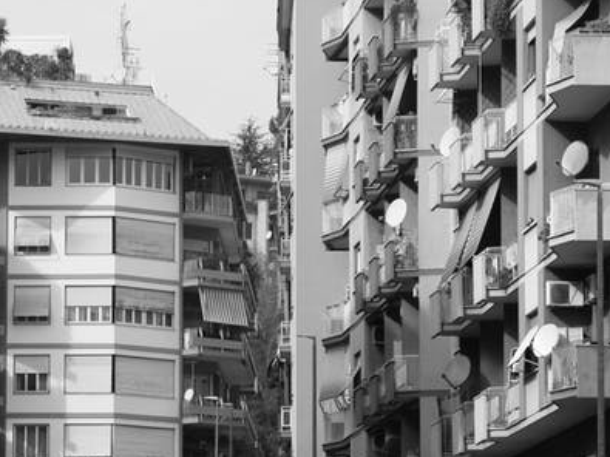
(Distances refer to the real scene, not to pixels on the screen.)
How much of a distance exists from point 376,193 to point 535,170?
63.5ft

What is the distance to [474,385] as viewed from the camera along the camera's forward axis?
203 ft

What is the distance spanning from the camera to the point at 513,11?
184 feet

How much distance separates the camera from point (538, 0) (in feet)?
176

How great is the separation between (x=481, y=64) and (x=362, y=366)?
1889cm

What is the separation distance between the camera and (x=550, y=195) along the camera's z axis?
51361 mm

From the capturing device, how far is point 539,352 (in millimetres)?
50301

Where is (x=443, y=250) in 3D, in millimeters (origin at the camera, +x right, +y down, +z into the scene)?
(3468, 559, 66995)

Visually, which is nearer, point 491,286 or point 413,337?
point 491,286

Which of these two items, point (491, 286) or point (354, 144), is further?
point (354, 144)

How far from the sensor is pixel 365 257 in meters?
75.5

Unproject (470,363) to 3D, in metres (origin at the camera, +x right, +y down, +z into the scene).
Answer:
(3.79, 3.10, 61.57)

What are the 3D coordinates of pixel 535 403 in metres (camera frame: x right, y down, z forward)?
(4.49, 3.42, 52.40)

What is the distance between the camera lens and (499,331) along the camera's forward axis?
194 ft

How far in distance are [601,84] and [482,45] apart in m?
8.31

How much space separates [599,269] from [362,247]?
29225mm

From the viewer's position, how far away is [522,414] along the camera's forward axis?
53462 mm

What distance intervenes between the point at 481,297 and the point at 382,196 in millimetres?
15718

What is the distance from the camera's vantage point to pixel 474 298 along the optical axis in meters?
58.4

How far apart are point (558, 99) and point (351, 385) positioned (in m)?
27.4
